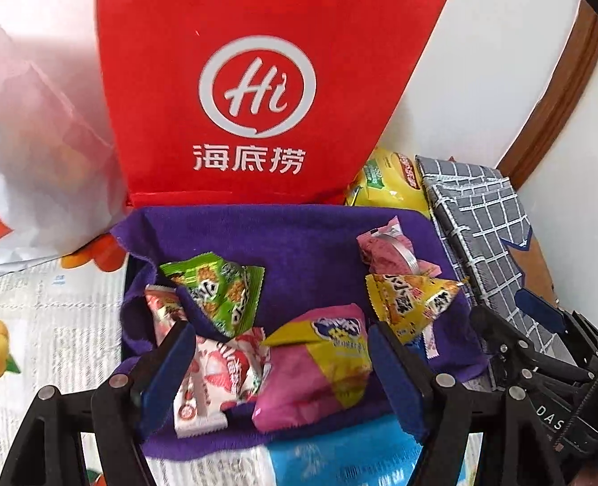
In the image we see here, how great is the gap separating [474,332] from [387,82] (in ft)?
0.834

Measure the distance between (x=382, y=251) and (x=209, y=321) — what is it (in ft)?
0.576

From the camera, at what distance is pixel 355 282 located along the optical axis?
0.915ft

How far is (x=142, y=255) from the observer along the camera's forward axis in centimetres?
20.3

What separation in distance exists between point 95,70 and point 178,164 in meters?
0.165

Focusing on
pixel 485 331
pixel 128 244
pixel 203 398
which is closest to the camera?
pixel 485 331

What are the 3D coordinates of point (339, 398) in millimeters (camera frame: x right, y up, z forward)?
(30, -109, 171)

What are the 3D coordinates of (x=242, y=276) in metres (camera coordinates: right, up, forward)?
(-0.044, -0.026, 0.210)

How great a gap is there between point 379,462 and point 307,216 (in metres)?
0.232

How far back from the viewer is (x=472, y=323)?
0.504ft

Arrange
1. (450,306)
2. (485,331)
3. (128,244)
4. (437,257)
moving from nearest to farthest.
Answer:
(485,331)
(128,244)
(450,306)
(437,257)

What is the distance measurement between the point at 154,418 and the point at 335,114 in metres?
0.221

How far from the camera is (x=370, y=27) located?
0.139 m

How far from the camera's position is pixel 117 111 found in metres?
0.152

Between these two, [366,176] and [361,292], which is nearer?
[361,292]

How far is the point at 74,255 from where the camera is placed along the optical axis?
217mm

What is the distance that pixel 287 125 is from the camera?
0.203m

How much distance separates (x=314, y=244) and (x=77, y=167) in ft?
0.811

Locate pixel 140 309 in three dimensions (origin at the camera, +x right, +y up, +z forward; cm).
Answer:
(-12.1, -5.0, 18.1)

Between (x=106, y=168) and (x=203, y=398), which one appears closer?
(x=203, y=398)

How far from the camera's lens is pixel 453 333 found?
25.4 cm

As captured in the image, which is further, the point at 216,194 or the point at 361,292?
the point at 361,292

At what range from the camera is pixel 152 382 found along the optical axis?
0.067 meters
